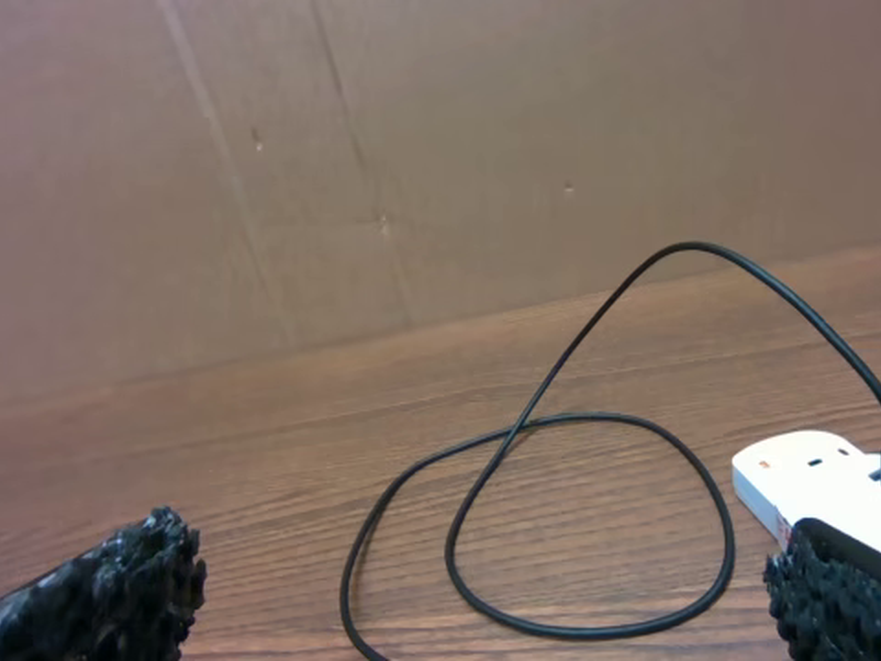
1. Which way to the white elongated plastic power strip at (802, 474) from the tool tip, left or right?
right
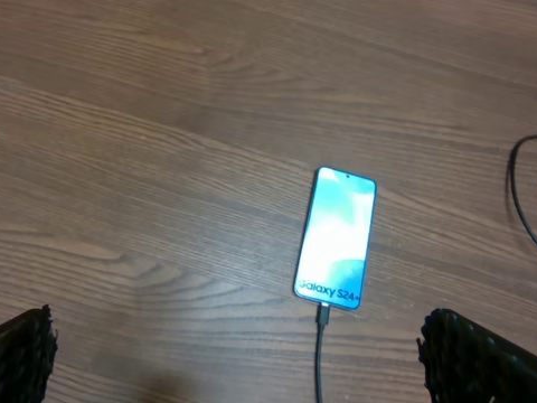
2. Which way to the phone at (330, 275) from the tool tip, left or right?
right
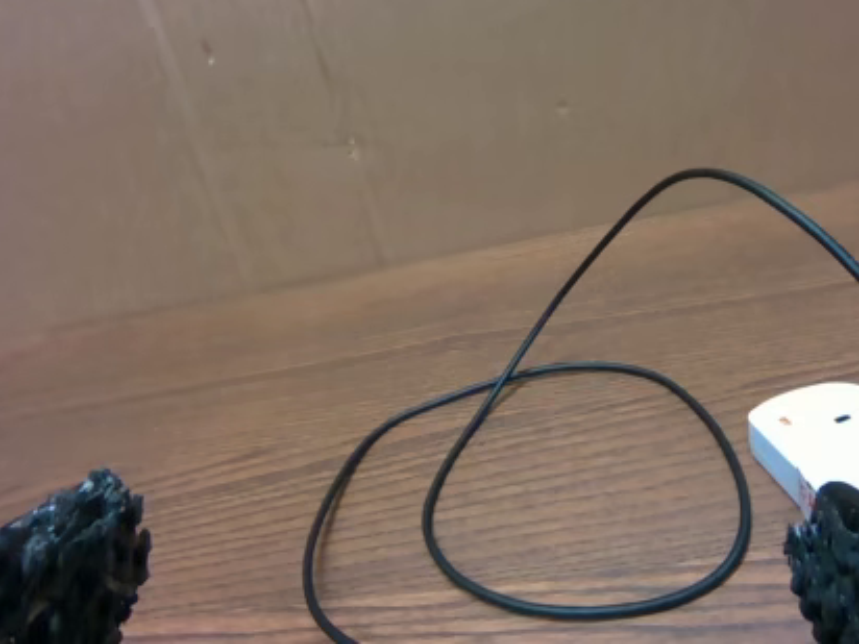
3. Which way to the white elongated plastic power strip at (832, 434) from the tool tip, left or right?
right
